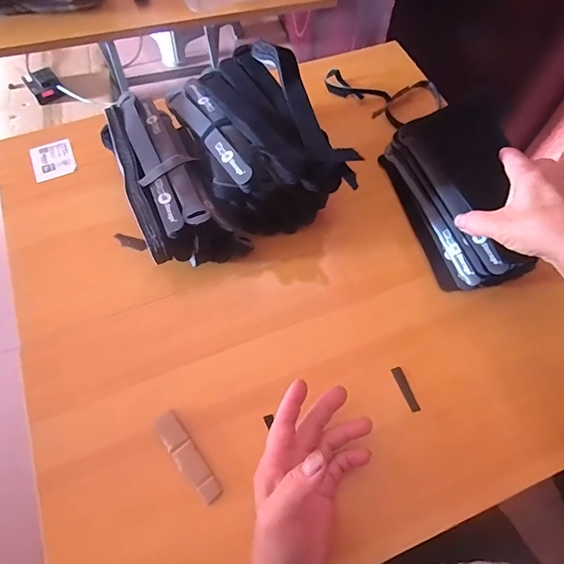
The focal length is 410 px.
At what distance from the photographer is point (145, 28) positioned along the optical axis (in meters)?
0.695

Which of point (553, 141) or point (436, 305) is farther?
point (553, 141)

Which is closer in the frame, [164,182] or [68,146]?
[164,182]

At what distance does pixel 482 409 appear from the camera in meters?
0.513

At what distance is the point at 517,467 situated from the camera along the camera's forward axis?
480 millimetres

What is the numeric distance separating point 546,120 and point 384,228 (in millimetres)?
869

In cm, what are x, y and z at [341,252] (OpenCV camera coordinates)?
(8.1, -4.0, 56.5)

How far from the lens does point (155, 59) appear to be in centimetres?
134.5

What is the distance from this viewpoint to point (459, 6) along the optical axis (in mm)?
1091

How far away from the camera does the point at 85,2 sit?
629 millimetres

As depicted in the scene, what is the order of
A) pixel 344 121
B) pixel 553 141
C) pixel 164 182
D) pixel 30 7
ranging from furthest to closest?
pixel 553 141
pixel 30 7
pixel 344 121
pixel 164 182

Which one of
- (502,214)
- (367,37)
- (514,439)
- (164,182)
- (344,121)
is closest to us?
(502,214)

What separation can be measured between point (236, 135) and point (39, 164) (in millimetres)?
268

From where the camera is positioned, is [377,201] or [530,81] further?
[530,81]

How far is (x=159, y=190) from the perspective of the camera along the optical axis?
42.1 cm

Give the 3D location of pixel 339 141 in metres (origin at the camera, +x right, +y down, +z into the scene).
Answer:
(0.078, -0.192, 0.560)

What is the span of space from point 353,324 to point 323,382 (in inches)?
3.52

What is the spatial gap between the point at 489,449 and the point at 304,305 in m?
0.286

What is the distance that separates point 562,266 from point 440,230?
0.472 ft

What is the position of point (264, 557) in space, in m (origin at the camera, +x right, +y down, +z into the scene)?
(-0.012, 0.192, 0.287)

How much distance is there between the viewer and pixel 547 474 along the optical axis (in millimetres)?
464

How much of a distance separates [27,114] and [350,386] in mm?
972

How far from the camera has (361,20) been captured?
0.807 metres
